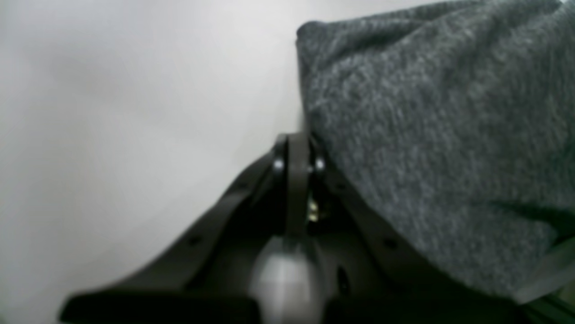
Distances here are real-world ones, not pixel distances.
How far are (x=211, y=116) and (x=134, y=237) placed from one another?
70 millimetres

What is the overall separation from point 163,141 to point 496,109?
147mm

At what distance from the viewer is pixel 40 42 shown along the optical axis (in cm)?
10.8

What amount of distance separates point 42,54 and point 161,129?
0.204ft

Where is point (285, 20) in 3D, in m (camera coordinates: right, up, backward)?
(-0.003, 0.067, -0.113)

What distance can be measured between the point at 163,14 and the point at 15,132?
88 mm

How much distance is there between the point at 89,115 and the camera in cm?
11.2

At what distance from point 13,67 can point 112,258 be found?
0.099 meters

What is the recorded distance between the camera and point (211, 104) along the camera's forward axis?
0.376 ft

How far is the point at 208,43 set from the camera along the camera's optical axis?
0.112 m

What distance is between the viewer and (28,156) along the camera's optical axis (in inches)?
4.38

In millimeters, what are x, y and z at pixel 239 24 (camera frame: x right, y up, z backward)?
(-25, 65, -112)

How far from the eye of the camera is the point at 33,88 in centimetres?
10.9

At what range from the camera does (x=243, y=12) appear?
112 millimetres

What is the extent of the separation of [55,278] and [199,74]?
0.121 metres

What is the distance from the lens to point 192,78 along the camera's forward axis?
0.371ft

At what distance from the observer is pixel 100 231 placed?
0.116 meters

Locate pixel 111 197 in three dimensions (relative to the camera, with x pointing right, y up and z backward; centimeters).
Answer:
(-8.6, -1.6, -11.5)
